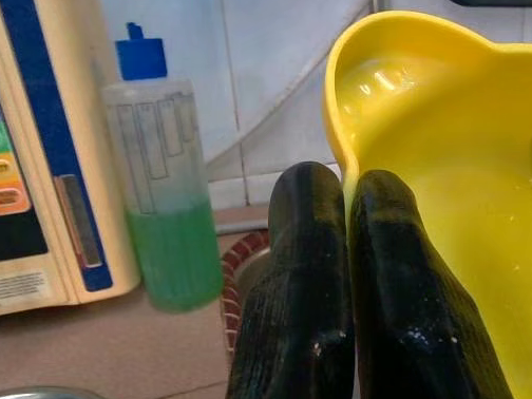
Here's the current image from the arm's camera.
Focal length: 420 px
- The soap bottle @ column 168, row 195 width, in centimetres? Return JSON.
- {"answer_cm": 5.6}
- Next: overall length of the soap bottle @ column 168, row 195. (Unit: centimetres) Return JSON.
- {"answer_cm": 20.6}
- Depth reading at the yellow bowl @ column 499, row 217, in centimetres? Return JSON.
- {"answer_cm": 15.5}
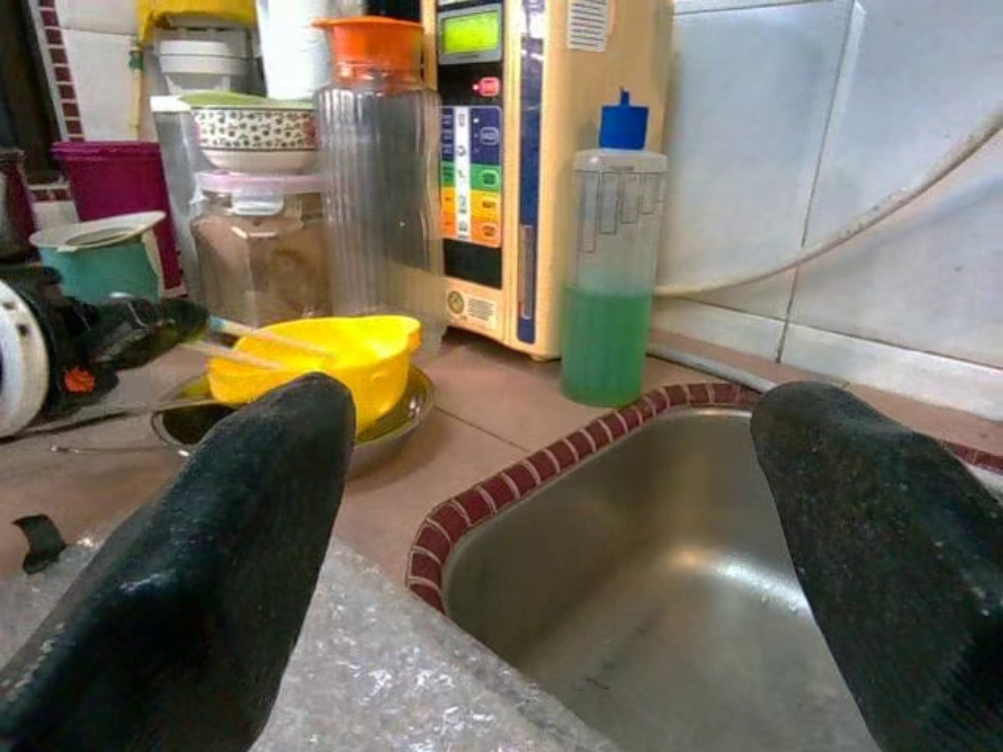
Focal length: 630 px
- The green soap bottle @ column 607, row 259 width, in centimetres? Return JSON.
- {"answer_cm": 5.6}
- Next: overall length of the green soap bottle @ column 607, row 259. (Unit: centimetres) Return JSON.
- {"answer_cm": 20.5}
- Depth reading at the green soap bottle @ column 607, row 259, in centimetres? Return JSON.
- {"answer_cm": 40.3}
